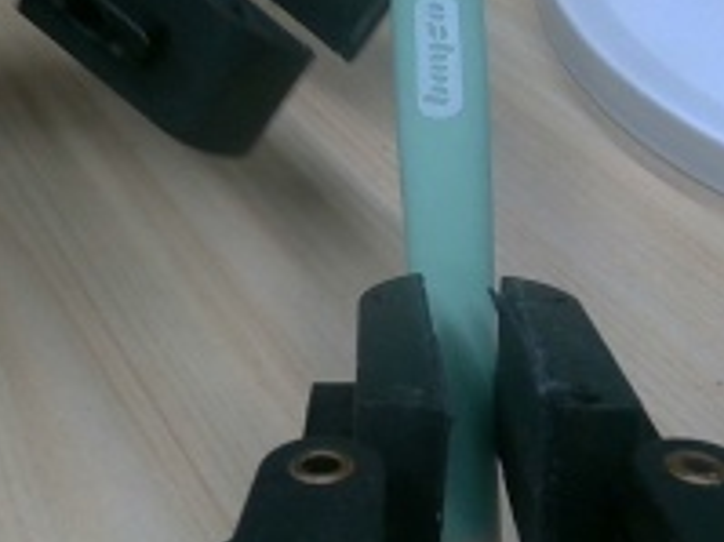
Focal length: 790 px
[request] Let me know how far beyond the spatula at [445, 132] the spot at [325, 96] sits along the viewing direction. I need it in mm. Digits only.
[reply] 101
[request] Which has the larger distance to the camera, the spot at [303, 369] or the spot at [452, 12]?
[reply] spot at [303, 369]
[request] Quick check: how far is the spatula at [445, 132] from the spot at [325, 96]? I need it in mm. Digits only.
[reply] 106
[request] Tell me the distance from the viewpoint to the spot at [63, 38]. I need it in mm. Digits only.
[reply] 119
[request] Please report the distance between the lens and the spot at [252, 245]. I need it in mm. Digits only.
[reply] 175
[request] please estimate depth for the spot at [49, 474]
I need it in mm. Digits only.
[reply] 147
